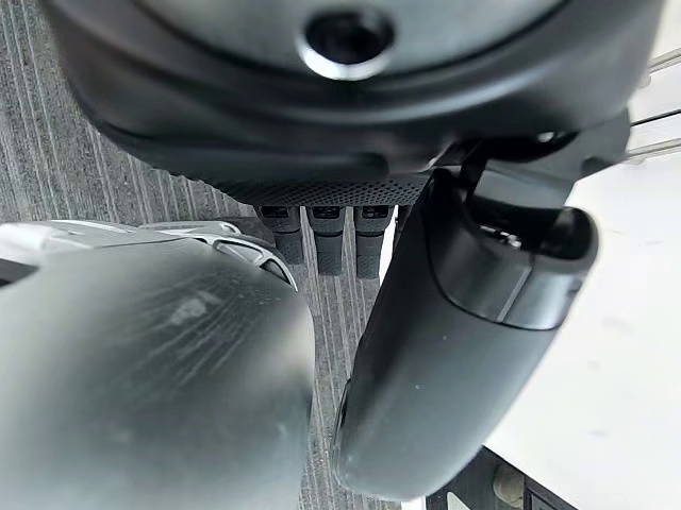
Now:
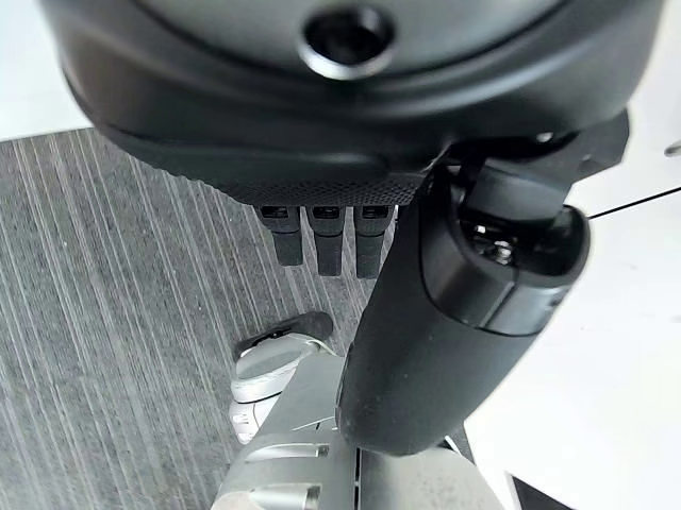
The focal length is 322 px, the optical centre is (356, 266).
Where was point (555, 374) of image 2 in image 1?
hidden
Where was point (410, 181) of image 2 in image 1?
on the gripper
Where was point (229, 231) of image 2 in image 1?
hidden
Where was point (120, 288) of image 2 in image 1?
[33, 141]
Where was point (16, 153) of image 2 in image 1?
out of view
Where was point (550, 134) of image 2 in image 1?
on the gripper
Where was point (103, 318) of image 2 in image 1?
[10, 171]
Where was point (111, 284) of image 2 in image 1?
[22, 133]
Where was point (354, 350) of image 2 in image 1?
on the gripper
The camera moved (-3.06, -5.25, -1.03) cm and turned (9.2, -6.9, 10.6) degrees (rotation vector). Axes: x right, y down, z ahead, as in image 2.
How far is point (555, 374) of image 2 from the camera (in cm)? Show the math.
Same point in image 1: hidden, so can't triangulate
Depth by eye ≈ 43.2 cm
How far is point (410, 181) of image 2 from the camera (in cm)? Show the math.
Same point in image 1: it moves with the camera, so can't triangulate
Depth by eye ≈ 8.5 cm
